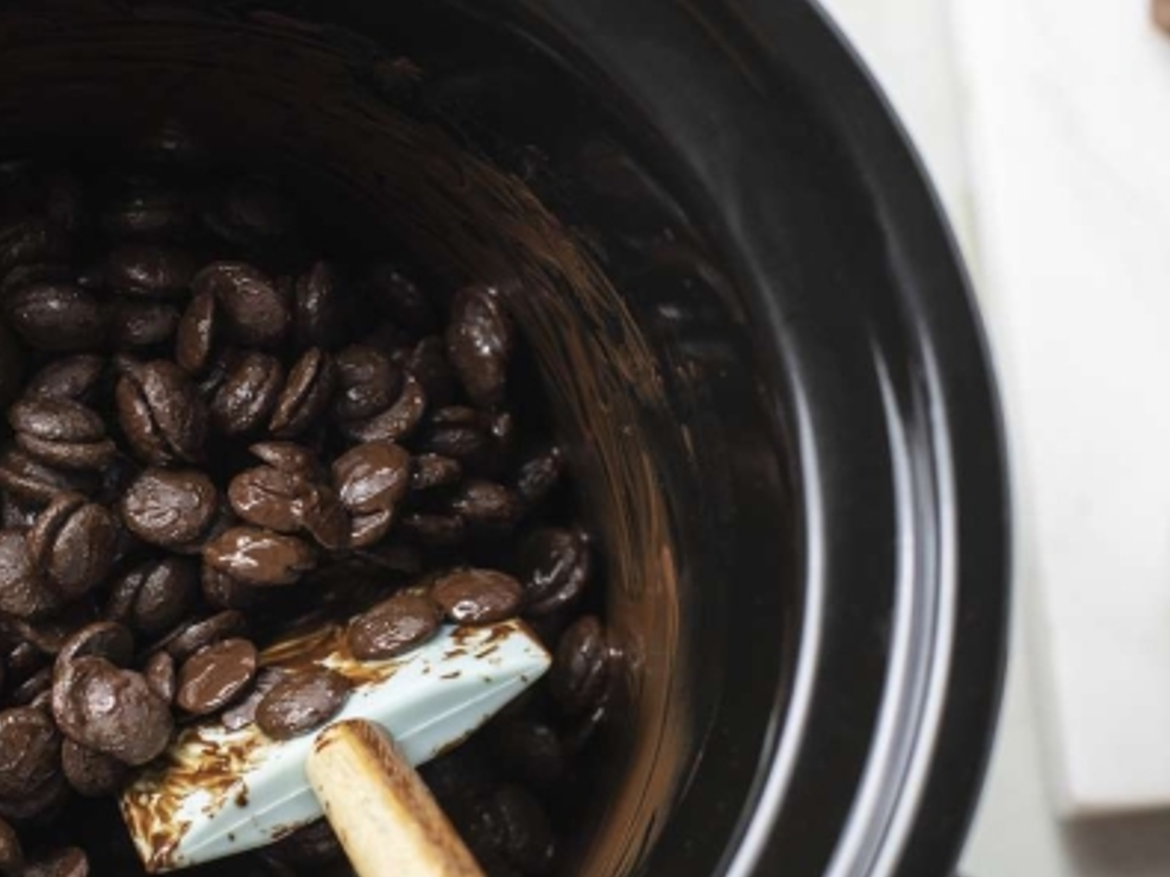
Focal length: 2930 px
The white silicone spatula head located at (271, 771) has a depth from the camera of 44.8 cm.
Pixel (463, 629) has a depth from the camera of 46.0 cm.
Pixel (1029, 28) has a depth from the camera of 53.8 cm.
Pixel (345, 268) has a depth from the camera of 49.5 cm.
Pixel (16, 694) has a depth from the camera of 47.0 cm.
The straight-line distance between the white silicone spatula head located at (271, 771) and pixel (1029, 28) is 20.9 cm.
